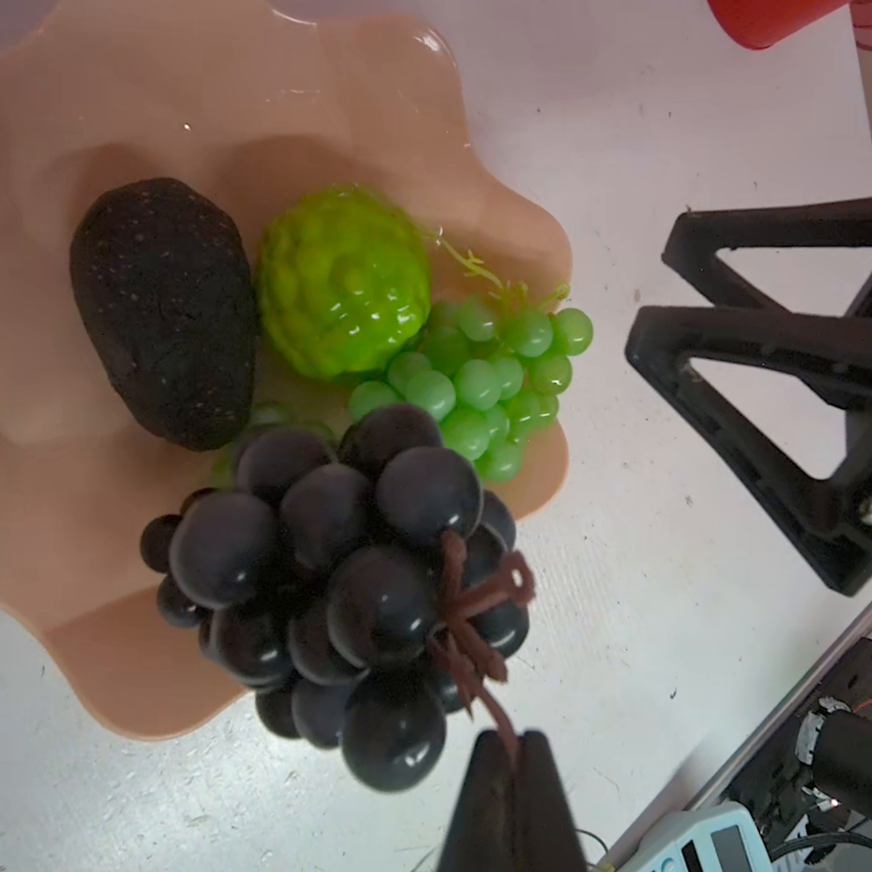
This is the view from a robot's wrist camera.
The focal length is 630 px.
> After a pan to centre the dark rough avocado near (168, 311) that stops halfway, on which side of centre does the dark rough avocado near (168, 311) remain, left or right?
left
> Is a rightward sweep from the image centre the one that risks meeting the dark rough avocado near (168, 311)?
no
